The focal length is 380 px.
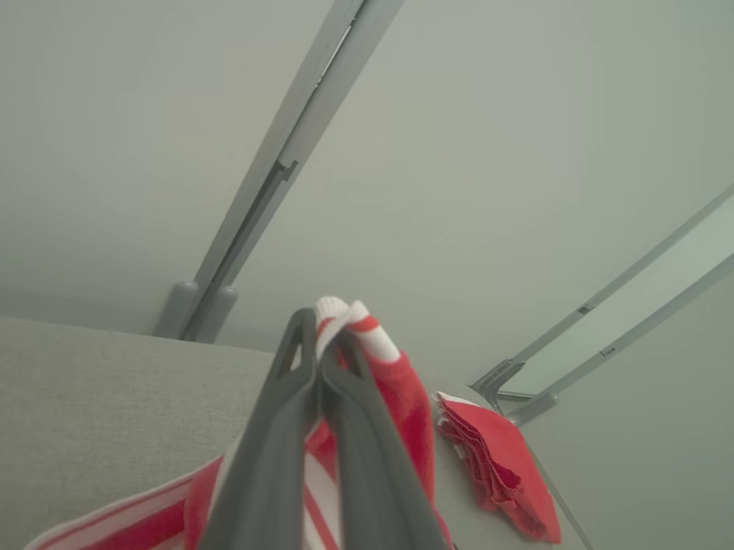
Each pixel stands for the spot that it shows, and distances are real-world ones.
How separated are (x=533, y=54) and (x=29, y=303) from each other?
822 mm

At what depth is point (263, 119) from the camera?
485 millimetres

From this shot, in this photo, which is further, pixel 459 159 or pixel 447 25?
pixel 459 159

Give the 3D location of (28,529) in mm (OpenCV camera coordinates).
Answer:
(-180, 136, 173)

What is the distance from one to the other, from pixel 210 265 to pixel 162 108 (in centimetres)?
25.6

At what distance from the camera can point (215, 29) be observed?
1.314ft

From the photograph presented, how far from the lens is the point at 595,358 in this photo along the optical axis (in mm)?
1162

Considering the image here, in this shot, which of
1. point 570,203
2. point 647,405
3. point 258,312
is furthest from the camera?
point 647,405

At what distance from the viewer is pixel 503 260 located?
87.8 cm

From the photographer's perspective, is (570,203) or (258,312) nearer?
(258,312)

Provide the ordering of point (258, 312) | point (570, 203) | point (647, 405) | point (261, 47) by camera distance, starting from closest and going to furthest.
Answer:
point (261, 47)
point (258, 312)
point (570, 203)
point (647, 405)

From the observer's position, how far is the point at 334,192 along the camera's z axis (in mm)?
601

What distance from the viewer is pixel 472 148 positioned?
640 millimetres

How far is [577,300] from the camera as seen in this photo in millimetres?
1134

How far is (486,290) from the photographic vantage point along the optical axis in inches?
37.00

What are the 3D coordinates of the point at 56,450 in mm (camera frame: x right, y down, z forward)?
(-193, 110, 209)

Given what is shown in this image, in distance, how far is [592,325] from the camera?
1190mm

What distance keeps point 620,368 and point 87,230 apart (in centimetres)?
127.7

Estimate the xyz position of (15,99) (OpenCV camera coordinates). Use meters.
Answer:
(-0.371, -0.189, 0.363)

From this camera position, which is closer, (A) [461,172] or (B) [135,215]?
(B) [135,215]

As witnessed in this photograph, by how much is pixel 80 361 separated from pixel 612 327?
1.275 meters

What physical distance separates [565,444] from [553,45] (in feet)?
3.385

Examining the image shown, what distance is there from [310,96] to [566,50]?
0.377 meters
